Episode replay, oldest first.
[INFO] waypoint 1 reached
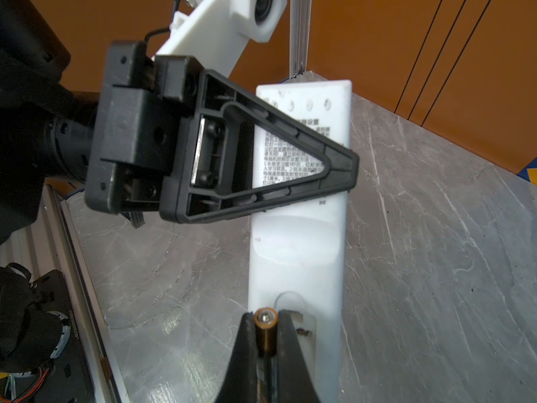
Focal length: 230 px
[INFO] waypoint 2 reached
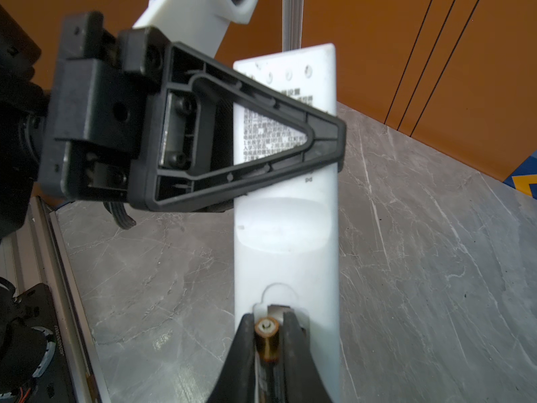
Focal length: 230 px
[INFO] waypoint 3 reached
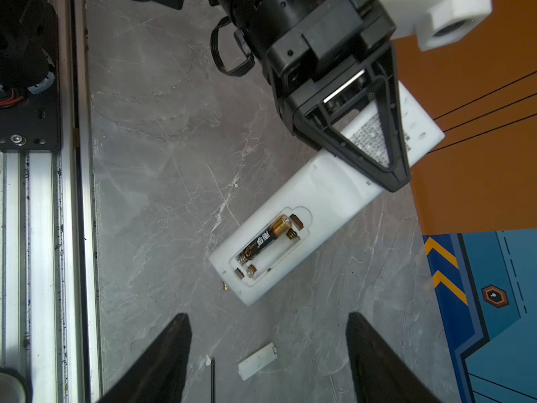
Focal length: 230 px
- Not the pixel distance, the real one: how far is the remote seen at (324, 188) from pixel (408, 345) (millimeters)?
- 548mm
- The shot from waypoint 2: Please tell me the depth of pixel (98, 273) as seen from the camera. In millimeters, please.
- 374mm
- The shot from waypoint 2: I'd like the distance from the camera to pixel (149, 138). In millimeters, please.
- 91mm
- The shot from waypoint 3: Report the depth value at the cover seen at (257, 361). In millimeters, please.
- 354mm
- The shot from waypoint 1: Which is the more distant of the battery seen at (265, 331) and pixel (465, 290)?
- Pixel (465, 290)
